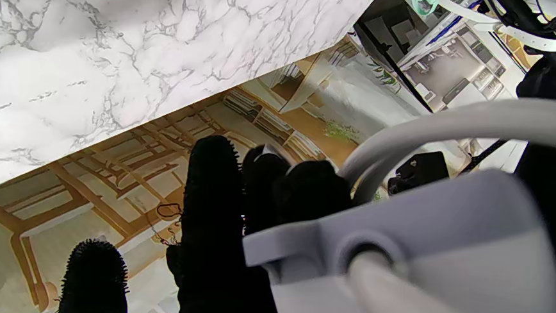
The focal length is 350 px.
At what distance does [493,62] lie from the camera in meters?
2.884

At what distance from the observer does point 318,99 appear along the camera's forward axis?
1258mm

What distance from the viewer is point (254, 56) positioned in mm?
613

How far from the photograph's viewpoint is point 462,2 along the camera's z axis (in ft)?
2.719

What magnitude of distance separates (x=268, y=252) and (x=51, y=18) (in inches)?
12.11

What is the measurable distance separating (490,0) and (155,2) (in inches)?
30.36

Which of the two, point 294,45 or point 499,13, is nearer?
point 294,45

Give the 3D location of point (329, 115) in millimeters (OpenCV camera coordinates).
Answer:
(180, -141, 1212)

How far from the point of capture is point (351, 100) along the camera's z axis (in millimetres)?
1279

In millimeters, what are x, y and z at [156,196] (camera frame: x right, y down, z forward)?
(-257, 86, 757)

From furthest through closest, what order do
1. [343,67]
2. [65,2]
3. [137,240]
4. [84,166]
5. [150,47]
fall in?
[343,67]
[84,166]
[137,240]
[150,47]
[65,2]

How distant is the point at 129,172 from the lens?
779mm

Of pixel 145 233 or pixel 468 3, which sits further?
pixel 468 3

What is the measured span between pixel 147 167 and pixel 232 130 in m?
0.264

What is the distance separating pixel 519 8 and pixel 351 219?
0.923 metres

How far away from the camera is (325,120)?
1177 mm

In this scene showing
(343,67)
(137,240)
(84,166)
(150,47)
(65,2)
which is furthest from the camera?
(343,67)

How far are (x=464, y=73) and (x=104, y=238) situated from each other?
2763 mm

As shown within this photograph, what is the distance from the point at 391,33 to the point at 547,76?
1.777 metres

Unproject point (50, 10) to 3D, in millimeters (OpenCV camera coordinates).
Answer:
(-173, -111, 280)

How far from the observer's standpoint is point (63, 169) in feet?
2.428

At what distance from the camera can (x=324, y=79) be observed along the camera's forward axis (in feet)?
4.255

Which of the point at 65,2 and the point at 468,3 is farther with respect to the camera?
the point at 468,3
